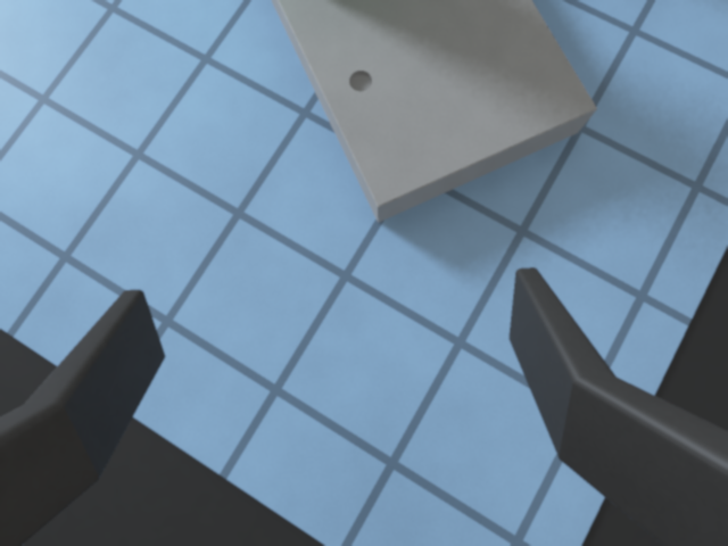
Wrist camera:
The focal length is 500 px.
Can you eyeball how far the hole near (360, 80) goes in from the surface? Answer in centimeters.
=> 0.3
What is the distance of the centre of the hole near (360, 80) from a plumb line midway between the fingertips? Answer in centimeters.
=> 10.3
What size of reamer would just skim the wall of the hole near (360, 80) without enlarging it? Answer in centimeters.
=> 0.9
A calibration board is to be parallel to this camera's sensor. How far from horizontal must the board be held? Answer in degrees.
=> 11
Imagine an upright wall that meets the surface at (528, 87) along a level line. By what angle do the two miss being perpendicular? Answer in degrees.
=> 0
